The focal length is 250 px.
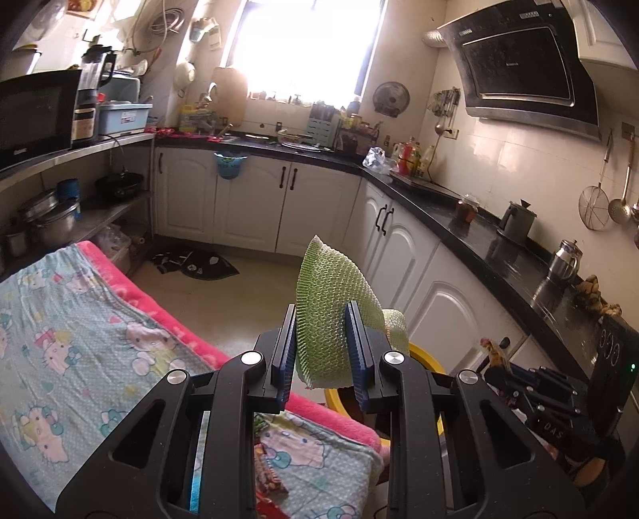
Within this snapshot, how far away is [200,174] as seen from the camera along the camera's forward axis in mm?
1243

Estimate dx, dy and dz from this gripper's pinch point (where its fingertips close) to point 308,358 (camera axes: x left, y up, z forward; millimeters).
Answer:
(5, -14, -22)

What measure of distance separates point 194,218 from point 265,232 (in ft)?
1.53

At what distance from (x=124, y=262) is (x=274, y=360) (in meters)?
1.33

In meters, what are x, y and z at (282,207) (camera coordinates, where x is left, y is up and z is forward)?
(0.215, 0.276, 1.410)

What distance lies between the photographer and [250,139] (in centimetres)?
146.4

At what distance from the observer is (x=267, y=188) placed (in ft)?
4.41

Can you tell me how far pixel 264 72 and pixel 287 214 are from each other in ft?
3.93

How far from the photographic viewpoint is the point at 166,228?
1375mm

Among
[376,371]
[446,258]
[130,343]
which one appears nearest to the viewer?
[376,371]

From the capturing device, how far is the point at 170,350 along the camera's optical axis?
0.989 ft

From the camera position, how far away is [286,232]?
150.2 centimetres

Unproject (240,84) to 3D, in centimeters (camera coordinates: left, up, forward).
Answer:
(58.0, 125.3, 143.9)

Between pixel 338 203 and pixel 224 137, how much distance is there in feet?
2.68

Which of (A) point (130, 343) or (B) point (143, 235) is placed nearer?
(A) point (130, 343)

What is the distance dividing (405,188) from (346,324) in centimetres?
101.2

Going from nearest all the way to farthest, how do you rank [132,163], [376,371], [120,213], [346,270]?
1. [376,371]
2. [346,270]
3. [120,213]
4. [132,163]

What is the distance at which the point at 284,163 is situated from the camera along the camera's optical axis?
4.215ft

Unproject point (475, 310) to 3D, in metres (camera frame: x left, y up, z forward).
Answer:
(-0.362, -0.130, 0.478)

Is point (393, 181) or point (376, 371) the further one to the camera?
point (393, 181)

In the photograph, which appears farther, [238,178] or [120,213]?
[238,178]

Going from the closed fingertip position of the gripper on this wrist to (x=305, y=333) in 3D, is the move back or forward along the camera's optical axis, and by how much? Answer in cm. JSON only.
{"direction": "back", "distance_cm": 1.8}

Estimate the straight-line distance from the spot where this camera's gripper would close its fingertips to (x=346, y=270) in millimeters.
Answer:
31

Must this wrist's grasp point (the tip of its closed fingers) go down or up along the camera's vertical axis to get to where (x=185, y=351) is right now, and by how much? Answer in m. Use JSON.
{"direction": "down", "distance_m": 0.111}

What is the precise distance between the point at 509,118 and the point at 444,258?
0.92m

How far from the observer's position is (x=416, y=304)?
2.383ft

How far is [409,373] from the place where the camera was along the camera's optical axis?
7.0 cm
